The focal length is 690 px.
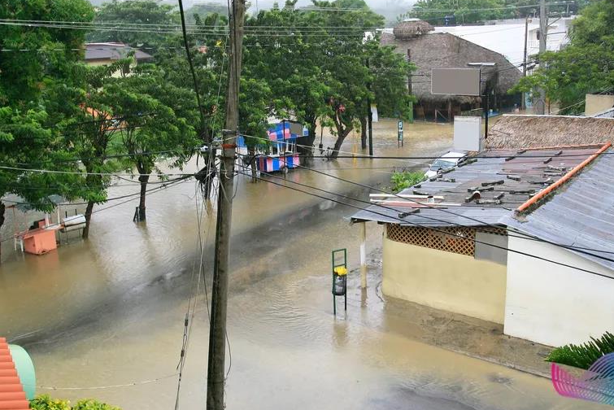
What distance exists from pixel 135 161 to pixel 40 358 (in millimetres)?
8147

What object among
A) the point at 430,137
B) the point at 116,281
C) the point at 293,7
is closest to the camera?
the point at 116,281

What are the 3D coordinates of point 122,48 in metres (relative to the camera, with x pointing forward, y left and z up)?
(41.49, 11.16, 9.47)

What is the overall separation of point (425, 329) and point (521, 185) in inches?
172

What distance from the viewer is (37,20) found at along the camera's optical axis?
15754 millimetres

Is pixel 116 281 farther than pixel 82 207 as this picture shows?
No

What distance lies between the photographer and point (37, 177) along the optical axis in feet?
51.1

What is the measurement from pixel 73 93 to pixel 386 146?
18.0 metres

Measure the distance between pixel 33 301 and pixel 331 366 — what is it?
735cm

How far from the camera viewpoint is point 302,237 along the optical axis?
63.9 feet

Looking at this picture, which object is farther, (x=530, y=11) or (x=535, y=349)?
(x=530, y=11)

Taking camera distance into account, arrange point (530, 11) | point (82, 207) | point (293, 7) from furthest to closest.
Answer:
1. point (530, 11)
2. point (293, 7)
3. point (82, 207)

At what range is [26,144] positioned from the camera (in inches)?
608

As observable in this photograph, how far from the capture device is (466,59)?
123ft

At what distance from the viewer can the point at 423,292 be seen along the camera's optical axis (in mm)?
14464

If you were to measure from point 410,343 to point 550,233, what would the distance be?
10.7 ft

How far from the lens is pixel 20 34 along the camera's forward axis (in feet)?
50.6

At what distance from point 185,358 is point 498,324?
6012mm

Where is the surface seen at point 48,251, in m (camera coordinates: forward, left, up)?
(18.67, 7.01, -1.27)

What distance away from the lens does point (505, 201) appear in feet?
47.1

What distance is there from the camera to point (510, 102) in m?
40.1

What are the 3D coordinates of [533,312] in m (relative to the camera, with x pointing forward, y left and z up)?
(12.60, -4.11, -1.96)
